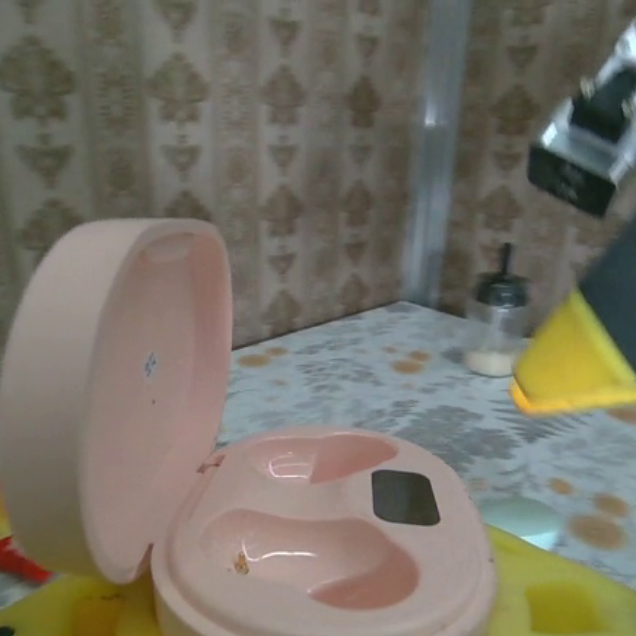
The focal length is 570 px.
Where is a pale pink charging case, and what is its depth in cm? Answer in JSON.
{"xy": [317, 560], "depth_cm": 6.6}
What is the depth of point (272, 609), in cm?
5.2
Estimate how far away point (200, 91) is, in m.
0.60
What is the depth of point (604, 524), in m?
0.42
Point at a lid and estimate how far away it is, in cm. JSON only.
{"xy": [113, 393], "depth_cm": 6.7}
